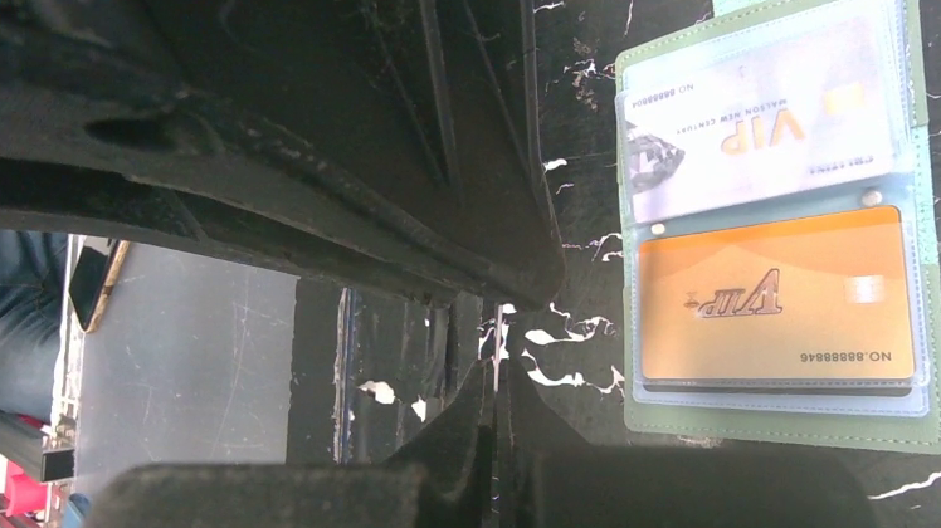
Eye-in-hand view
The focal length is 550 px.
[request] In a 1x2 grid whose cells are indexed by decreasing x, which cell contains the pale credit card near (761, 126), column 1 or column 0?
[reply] column 0
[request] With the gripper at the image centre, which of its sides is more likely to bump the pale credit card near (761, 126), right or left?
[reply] right
